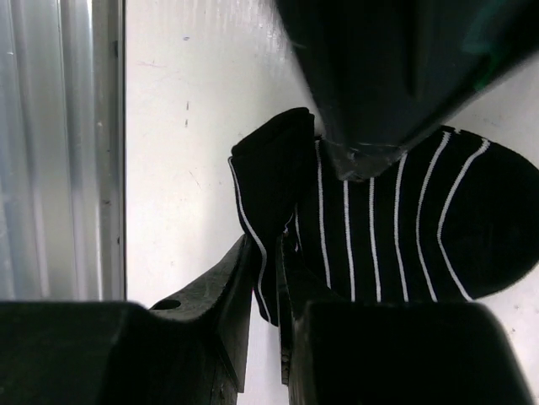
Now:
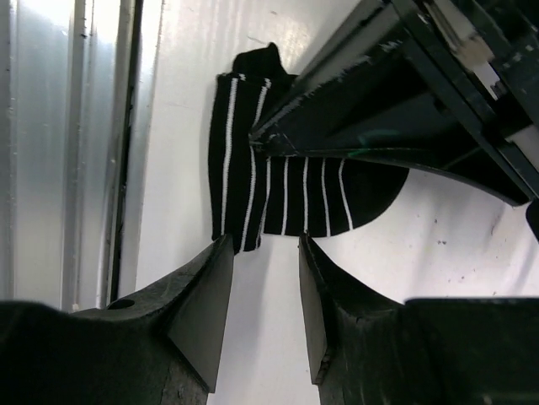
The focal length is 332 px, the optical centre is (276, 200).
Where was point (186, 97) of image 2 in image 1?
[154, 55]
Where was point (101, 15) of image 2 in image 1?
out of view
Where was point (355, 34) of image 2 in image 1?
out of view
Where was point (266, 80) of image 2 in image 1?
moved
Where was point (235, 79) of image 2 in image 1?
moved
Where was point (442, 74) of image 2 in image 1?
out of view
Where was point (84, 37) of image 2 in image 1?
[67, 5]
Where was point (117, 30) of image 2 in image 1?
out of view
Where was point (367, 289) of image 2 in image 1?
on the gripper
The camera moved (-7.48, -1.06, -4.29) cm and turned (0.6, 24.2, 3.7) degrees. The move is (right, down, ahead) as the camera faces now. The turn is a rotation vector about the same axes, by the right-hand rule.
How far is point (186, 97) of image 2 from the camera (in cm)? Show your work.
In image 1: (154, 55)
Lens distortion: small
Corrected for the turn = (154, 55) rotated by (-0.6, -24.2, -3.7) degrees = (-61, 30)
Shift in x = -61 − 186 = -247 px
Pixels from centre = -61 − 276 = -337 px
Depth = (focal length × move right − pixels from centre × move ahead) ÷ shift = (332 × (-7.48) − (-337) × (-4.29)) ÷ (-247) = (-2483.36 − 1445.73) ÷ (-247) = -3929.09 ÷ (-247) = 15.9 cm
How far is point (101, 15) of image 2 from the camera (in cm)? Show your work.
In image 1: out of view, so can't triangulate
Depth ≈ 14.2 cm
